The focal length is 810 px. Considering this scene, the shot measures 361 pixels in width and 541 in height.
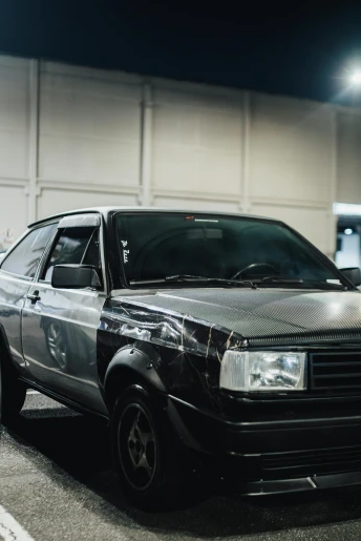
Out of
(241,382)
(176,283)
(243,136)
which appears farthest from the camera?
(243,136)

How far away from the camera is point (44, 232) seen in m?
6.01

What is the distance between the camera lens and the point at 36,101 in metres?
32.3

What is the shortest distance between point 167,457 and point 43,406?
11.0ft

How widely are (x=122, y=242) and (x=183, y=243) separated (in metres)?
0.41

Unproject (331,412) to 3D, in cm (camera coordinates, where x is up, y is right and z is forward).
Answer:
(-63, 67, 358)

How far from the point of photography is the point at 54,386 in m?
5.28

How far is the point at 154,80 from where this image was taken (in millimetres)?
35059

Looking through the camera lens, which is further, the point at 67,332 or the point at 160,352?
the point at 67,332

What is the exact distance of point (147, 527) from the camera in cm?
380

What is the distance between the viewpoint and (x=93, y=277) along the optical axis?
475 cm

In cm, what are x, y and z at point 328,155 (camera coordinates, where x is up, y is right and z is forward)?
(548, 713, 3933)

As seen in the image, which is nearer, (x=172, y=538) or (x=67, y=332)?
(x=172, y=538)

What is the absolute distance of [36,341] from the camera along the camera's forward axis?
5466 mm

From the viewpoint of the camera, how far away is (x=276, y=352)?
355cm

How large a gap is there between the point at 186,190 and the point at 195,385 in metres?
31.6

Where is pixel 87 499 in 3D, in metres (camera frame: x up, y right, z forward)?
(-1.22, -0.50, 4.24)

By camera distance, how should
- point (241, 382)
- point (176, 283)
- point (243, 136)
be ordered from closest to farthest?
point (241, 382) → point (176, 283) → point (243, 136)

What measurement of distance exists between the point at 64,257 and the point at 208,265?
1134 millimetres

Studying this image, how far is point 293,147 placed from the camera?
38.3 metres

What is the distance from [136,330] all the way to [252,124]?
34.0 meters

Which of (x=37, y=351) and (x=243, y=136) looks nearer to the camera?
(x=37, y=351)

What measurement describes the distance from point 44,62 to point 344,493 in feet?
100
